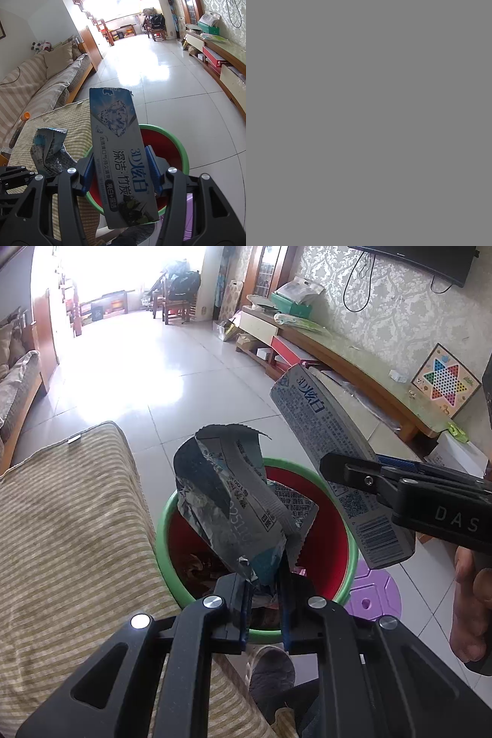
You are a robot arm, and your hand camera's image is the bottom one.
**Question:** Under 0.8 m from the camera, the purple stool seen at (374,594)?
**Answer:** Yes.

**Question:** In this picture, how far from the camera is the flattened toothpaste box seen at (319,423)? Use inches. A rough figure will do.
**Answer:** 5

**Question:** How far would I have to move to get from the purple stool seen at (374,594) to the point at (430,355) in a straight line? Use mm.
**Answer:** 1141

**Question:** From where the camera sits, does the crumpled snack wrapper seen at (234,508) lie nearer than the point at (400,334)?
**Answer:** Yes.

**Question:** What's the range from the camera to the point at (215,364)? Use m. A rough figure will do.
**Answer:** 1.44

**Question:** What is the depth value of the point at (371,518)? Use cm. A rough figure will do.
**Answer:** 13

